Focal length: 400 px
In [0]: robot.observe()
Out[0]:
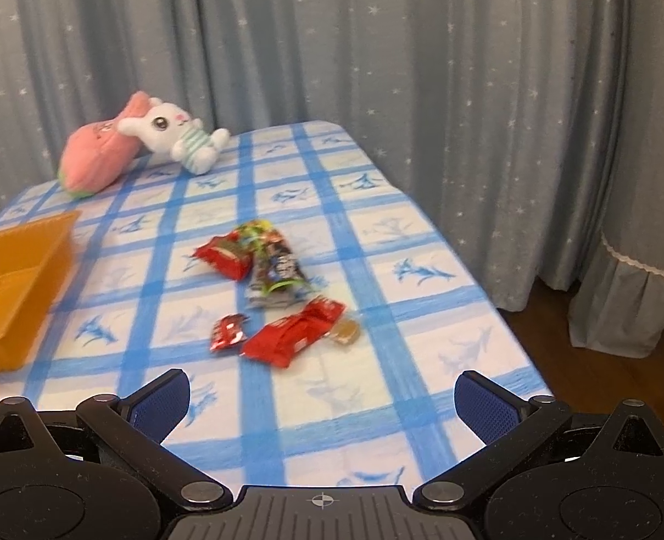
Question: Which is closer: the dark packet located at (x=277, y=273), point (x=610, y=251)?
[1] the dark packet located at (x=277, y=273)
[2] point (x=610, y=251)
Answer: [1] the dark packet located at (x=277, y=273)

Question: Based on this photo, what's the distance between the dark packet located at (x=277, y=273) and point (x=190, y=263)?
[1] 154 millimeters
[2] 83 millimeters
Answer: [1] 154 millimeters

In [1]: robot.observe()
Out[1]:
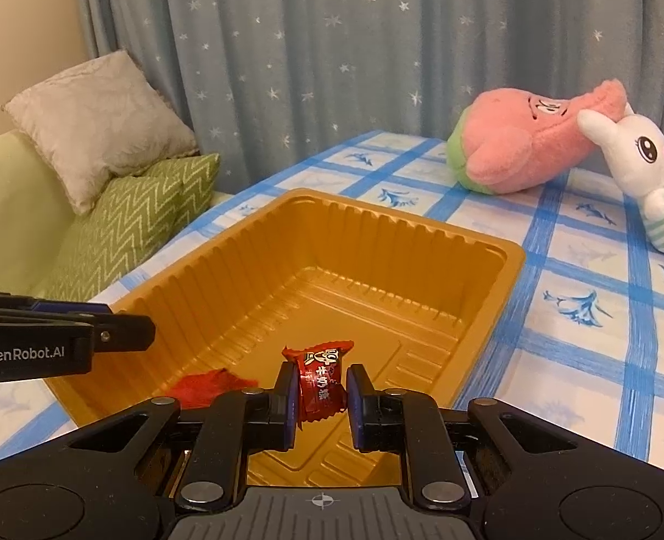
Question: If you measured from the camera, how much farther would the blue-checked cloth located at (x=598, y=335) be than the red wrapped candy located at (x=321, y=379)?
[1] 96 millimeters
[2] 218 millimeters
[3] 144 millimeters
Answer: [3] 144 millimeters

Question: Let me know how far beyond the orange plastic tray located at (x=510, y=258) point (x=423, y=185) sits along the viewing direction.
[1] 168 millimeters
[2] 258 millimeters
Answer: [2] 258 millimeters

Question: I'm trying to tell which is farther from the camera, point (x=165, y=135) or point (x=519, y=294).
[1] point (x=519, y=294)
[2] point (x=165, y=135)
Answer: [2] point (x=165, y=135)

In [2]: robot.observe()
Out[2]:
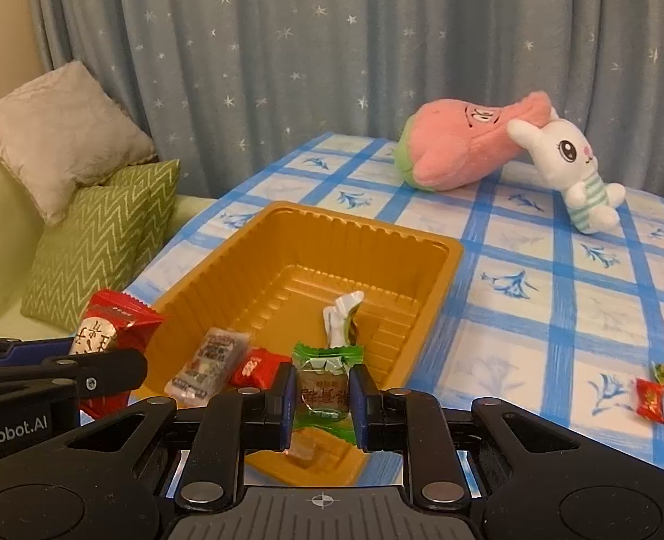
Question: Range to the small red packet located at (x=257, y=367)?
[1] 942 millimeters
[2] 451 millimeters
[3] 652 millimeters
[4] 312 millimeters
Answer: [4] 312 millimeters

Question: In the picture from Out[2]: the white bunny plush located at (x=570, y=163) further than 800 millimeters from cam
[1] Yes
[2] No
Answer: [2] No

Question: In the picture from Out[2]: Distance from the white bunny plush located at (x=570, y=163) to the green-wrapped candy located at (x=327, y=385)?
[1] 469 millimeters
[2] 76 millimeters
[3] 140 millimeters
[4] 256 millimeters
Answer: [1] 469 millimeters

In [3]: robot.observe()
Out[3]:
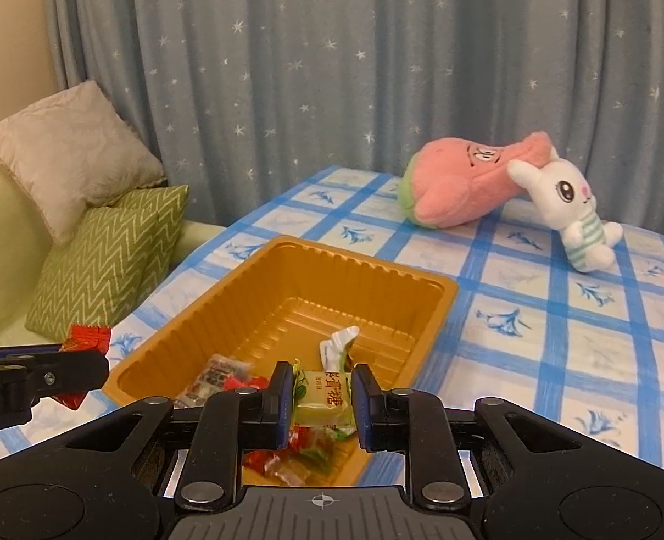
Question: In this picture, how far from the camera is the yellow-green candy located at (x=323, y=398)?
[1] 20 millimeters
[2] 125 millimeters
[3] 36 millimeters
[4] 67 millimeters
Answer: [2] 125 millimeters

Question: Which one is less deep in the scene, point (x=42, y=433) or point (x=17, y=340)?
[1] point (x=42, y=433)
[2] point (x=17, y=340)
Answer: [1] point (x=42, y=433)

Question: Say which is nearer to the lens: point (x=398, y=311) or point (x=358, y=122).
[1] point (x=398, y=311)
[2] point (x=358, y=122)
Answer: [1] point (x=398, y=311)

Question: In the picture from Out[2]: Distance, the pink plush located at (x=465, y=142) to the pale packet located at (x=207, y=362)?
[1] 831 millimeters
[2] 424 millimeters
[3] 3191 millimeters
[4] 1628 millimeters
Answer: [2] 424 millimeters

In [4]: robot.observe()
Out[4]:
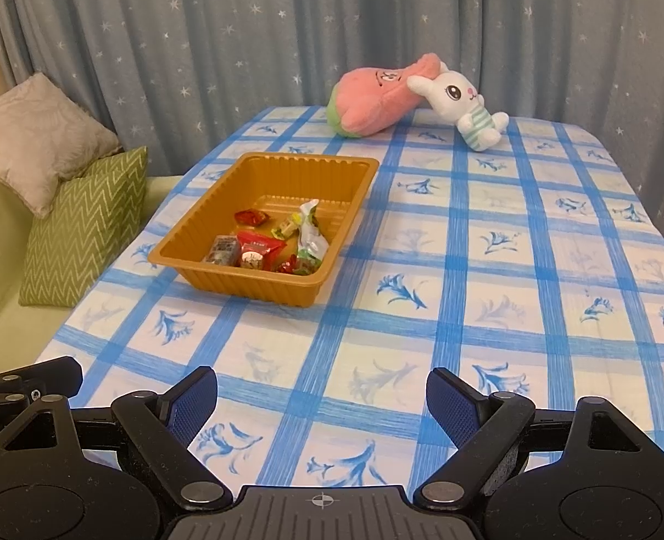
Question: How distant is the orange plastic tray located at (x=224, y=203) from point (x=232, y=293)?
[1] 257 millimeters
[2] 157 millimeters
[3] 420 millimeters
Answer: [2] 157 millimeters

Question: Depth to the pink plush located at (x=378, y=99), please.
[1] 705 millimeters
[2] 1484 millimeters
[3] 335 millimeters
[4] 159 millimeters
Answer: [1] 705 millimeters

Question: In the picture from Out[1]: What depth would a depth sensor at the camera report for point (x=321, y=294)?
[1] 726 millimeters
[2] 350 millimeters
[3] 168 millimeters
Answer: [2] 350 millimeters

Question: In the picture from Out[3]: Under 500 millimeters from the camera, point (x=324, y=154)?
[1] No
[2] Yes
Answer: [1] No

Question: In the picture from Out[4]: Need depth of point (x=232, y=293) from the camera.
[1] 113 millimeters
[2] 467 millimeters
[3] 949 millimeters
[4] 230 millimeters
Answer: [2] 467 millimeters

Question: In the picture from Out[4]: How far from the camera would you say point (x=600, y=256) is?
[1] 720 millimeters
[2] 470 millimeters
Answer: [2] 470 millimeters

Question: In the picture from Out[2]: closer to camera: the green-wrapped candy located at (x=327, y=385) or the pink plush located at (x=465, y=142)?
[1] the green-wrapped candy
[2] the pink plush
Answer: [1] the green-wrapped candy

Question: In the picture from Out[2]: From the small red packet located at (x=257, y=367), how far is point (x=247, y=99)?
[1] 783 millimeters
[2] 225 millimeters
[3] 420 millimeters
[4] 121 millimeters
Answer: [1] 783 millimeters

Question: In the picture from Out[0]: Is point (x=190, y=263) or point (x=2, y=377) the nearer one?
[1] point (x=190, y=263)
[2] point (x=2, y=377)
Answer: [2] point (x=2, y=377)

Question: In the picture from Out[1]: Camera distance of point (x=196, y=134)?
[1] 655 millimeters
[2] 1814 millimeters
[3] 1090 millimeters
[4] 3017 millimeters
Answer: [3] 1090 millimeters

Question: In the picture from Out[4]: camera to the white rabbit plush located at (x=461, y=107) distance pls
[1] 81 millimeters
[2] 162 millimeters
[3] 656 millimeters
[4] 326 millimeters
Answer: [3] 656 millimeters

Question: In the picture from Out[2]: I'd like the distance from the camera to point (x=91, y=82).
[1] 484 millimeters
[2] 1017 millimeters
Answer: [2] 1017 millimeters

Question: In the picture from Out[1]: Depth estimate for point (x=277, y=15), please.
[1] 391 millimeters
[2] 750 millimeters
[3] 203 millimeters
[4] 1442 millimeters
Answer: [2] 750 millimeters

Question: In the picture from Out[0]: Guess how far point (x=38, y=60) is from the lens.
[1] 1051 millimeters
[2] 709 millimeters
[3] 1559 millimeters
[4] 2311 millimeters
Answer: [2] 709 millimeters

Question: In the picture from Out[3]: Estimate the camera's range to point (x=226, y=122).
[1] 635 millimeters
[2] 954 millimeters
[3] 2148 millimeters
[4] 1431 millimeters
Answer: [2] 954 millimeters

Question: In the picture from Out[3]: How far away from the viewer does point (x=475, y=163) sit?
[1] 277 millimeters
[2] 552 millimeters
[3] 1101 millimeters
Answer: [2] 552 millimeters

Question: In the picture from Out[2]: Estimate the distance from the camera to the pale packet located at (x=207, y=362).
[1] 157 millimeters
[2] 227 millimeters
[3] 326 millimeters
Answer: [3] 326 millimeters

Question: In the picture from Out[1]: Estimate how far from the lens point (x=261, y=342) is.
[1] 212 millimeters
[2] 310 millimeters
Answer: [2] 310 millimeters

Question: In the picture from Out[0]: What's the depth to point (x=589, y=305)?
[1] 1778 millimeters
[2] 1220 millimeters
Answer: [2] 1220 millimeters

